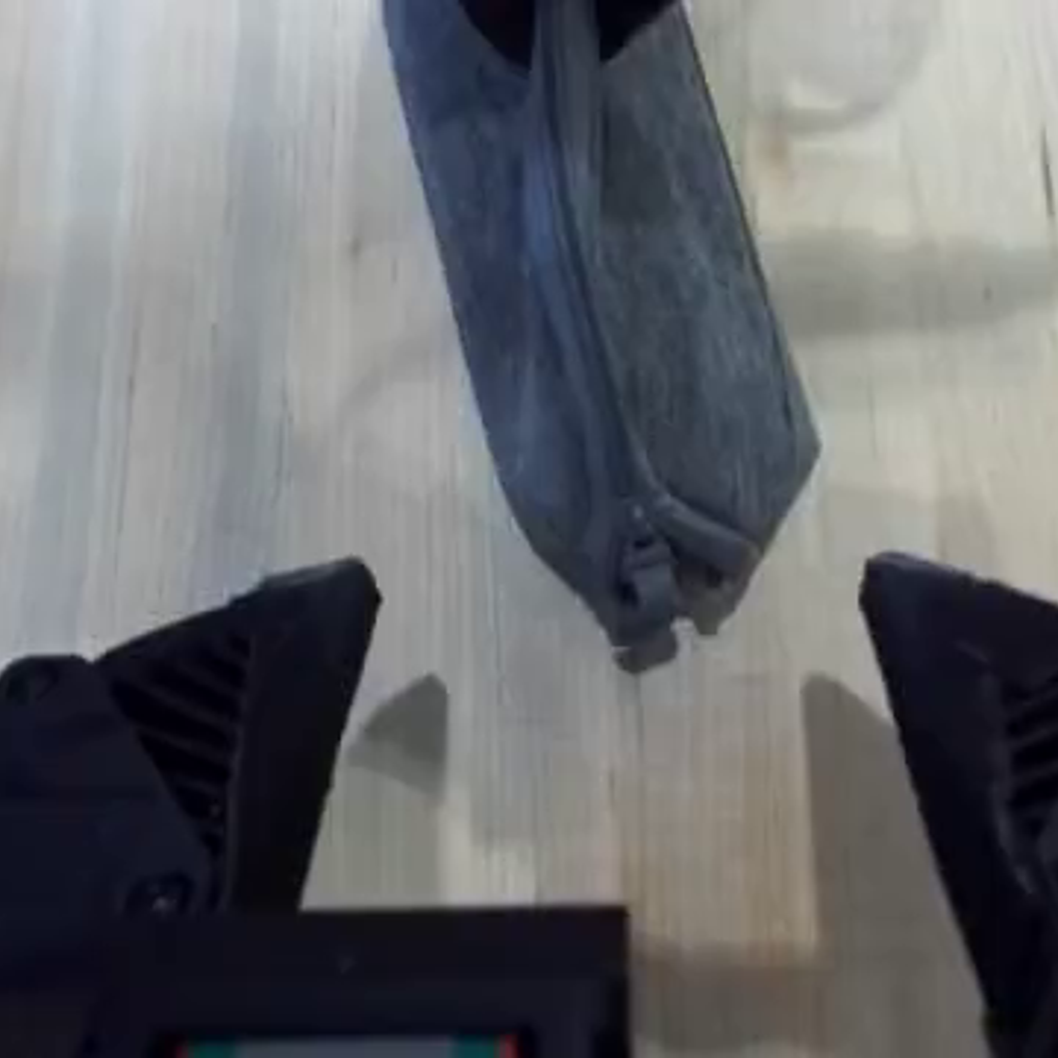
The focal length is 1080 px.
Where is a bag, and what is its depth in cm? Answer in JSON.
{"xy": [615, 324], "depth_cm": 23.1}
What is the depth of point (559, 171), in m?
0.231
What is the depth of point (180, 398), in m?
0.306
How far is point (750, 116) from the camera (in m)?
0.331
